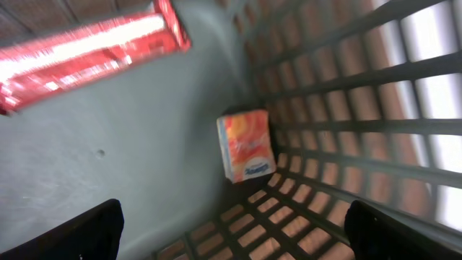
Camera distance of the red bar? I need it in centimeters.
Approximately 20.6 cm
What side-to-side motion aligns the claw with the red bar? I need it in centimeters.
Left: 13.0 cm
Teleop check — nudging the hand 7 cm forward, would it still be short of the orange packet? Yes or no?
Yes
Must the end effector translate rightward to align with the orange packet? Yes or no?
Yes
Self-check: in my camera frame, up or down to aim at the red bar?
Up
